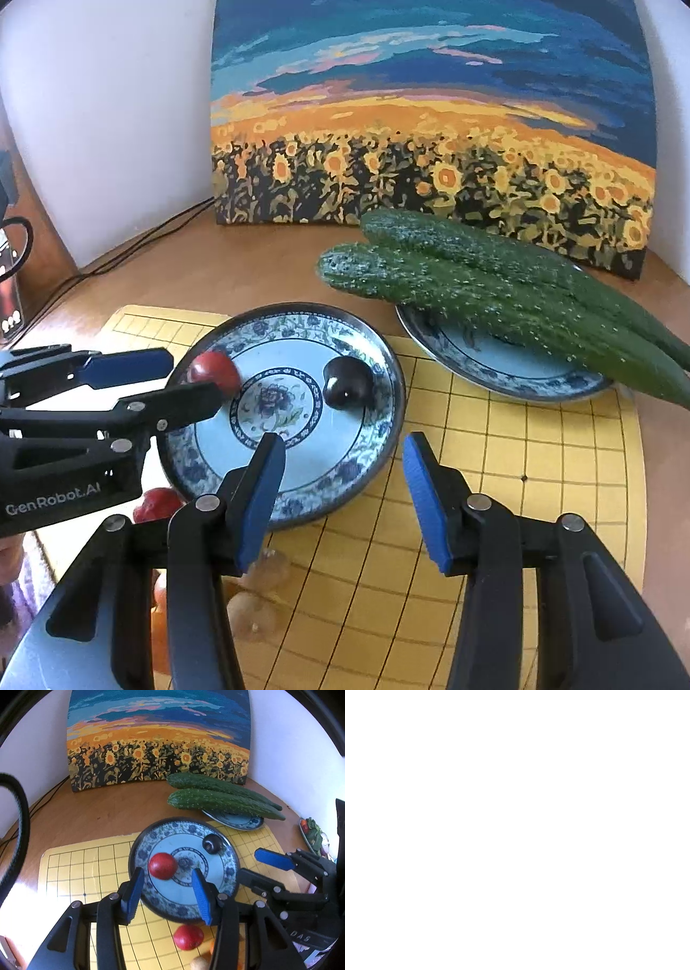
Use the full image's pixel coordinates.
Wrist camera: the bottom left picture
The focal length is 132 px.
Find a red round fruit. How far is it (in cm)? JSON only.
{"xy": [163, 865], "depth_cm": 13.6}
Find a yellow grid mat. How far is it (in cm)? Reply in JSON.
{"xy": [71, 875], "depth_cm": 14.0}
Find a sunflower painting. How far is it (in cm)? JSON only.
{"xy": [157, 739], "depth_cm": 23.1}
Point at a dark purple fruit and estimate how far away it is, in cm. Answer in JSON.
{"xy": [212, 843], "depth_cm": 16.6}
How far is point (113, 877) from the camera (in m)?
0.151
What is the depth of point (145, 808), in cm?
23.3
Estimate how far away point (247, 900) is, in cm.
14.7
